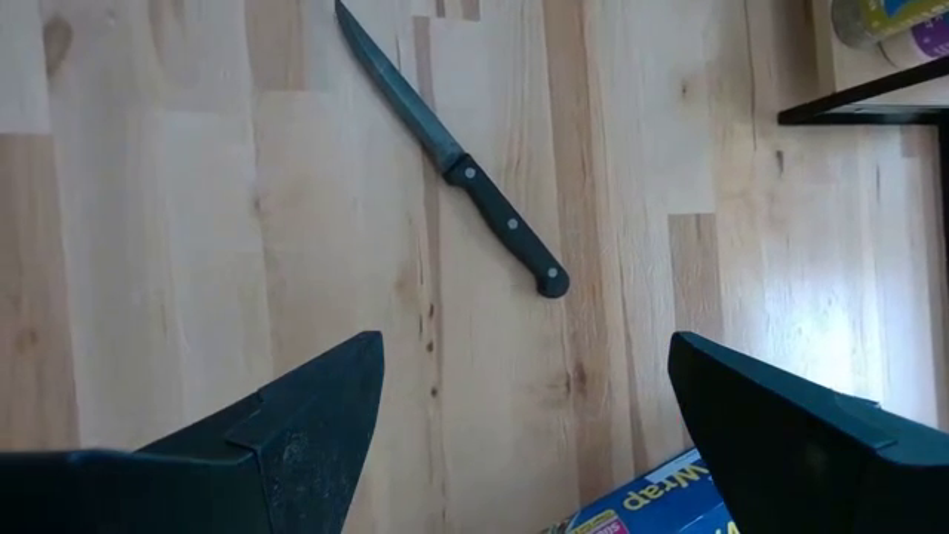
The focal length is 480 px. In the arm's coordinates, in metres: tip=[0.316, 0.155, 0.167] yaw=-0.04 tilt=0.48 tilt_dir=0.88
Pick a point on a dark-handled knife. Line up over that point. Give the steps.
Dark-handled knife: pixel (463, 172)
Where the gripper would land: (410, 304)
Offset right in the image ≈ 0.029 m
Offset up in the image ≈ 0.076 m
Image right, in the arm's axes = (cos(yaw), sin(yaw)) = (cos(-0.04), sin(-0.04)) = (0.999, -0.040)
Image up, in the arm's axes = (-sin(yaw), cos(yaw)) = (0.040, 0.999)
Move = offset right × image right + offset up × image up = 0.029 × (0.999, -0.040) + 0.076 × (0.040, 0.999) = (0.032, 0.075) m
Target = tip + move = (0.316, 0.155) + (0.032, 0.075) = (0.348, 0.230) m
Length of the move = √(0.032² + 0.075²) = 0.082 m
Lined up to begin with (within 0.02 m)? 0.082 ≥ 0.02, so no
